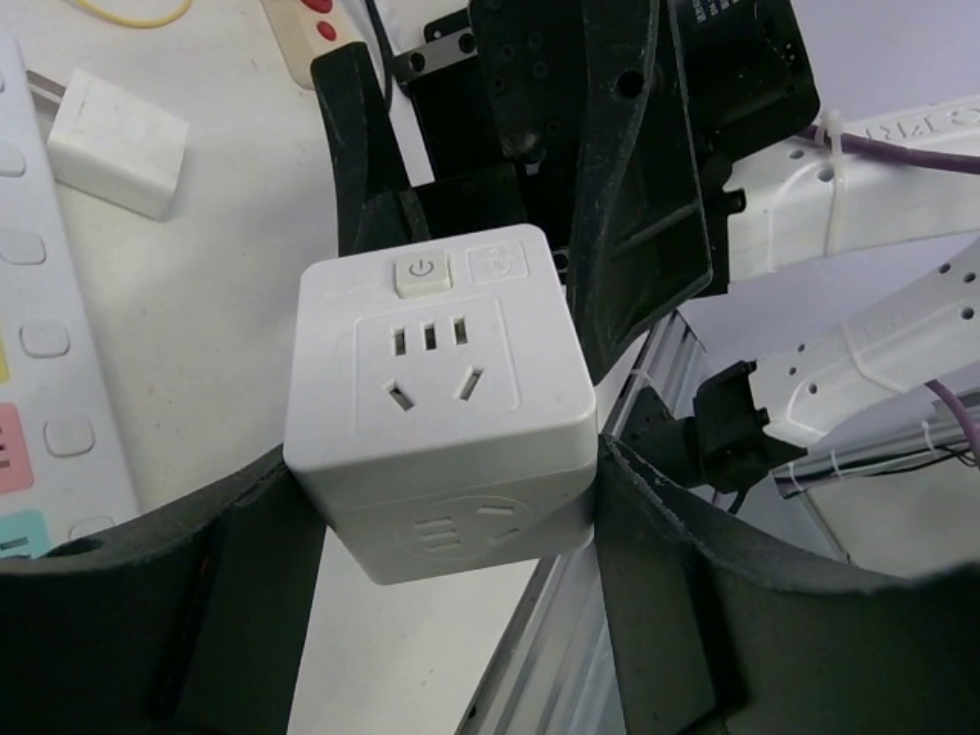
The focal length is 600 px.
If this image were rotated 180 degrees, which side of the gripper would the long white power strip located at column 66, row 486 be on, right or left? right
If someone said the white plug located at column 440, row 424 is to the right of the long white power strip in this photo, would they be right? yes
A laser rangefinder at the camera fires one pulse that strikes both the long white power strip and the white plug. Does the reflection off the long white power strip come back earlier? no
